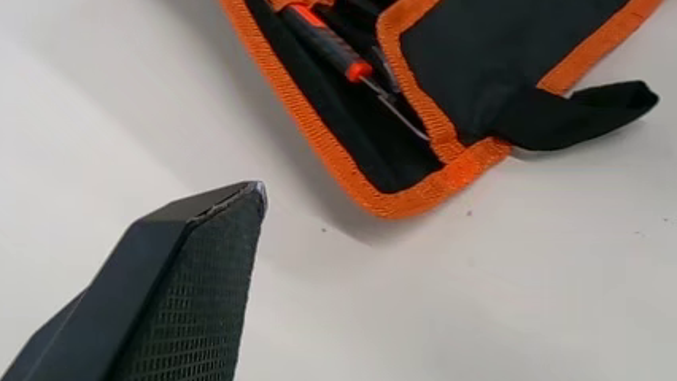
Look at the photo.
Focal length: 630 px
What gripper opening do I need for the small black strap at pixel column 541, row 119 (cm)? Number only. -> 1.7
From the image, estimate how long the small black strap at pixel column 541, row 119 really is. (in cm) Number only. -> 5.2
